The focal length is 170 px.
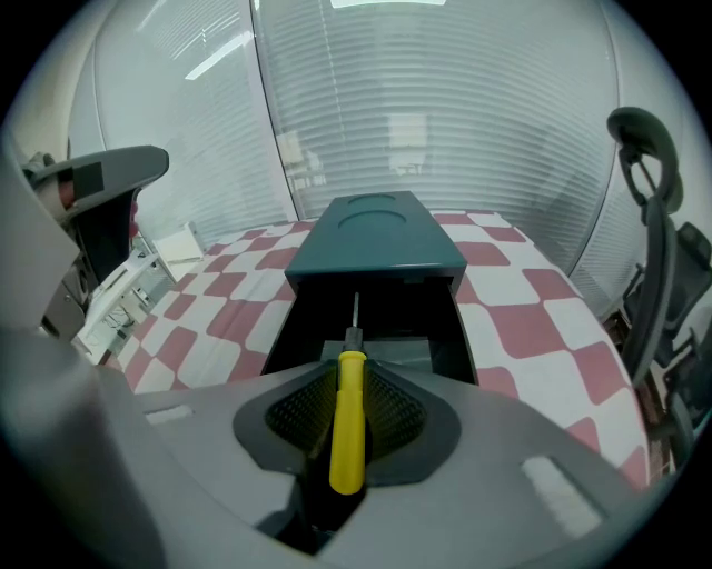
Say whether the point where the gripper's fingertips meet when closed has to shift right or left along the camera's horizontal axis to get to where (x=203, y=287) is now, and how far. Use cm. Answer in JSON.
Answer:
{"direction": "left", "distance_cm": 28.7}

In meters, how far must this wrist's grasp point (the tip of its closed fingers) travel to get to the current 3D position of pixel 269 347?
0.10

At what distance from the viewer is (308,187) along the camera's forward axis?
15.45 inches

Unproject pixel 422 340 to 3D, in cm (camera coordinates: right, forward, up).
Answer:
(6.4, 15.0, -5.7)

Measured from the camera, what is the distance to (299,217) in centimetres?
43.6

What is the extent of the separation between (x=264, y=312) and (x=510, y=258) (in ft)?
1.20

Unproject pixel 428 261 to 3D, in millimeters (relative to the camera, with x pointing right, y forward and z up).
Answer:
(56, 122, 15)

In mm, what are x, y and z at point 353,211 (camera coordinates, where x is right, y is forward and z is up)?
(-4, 223, 96)

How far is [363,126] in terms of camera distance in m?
0.29

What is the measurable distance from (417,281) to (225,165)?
573mm

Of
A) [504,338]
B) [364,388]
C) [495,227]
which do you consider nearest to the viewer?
[364,388]

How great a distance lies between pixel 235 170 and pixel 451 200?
1.923 ft

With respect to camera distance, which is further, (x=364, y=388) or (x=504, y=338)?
(x=504, y=338)

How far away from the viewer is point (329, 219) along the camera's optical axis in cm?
21.3

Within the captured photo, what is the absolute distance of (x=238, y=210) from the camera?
17.42 inches

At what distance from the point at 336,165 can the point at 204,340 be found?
0.42 metres

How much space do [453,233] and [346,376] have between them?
0.30 metres

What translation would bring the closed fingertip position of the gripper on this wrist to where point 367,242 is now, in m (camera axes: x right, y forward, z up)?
(0.018, 0.047, 0.089)

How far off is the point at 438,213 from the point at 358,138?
25.0cm

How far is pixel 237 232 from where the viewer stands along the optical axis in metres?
0.46

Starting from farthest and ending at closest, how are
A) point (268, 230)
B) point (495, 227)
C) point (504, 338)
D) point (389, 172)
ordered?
point (268, 230) → point (389, 172) → point (495, 227) → point (504, 338)

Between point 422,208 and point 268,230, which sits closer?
point 422,208

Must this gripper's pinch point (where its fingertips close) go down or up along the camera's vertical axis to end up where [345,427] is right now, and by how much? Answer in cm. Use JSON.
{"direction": "down", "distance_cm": 2.8}

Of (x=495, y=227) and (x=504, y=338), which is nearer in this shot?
(x=504, y=338)

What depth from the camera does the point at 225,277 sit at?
271 millimetres

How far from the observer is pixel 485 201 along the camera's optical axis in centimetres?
34.9

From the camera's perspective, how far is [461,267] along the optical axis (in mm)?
117
